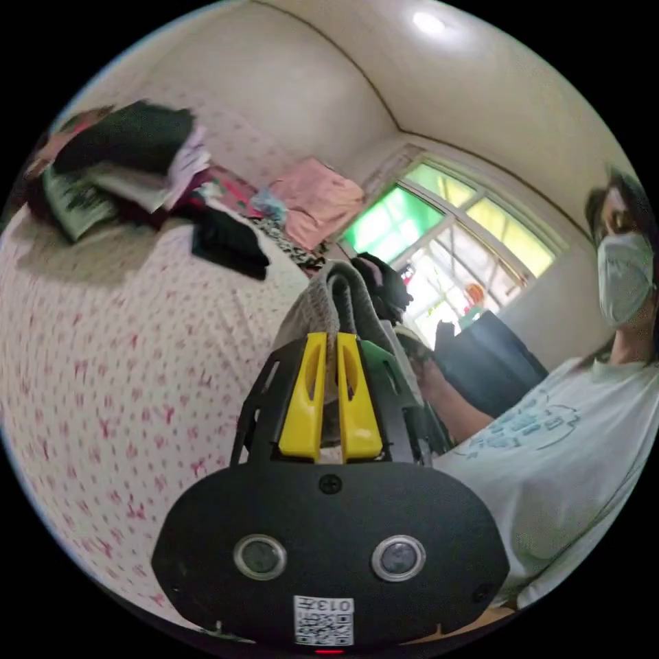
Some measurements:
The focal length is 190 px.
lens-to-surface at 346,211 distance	2.01 m.
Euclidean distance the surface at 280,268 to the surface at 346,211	1.63 m.
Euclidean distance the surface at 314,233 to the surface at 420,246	1.19 m.
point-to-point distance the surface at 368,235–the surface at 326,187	0.84 m.
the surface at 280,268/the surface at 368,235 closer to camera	The surface at 280,268.
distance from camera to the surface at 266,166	2.01 m.
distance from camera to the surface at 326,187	1.84 m.
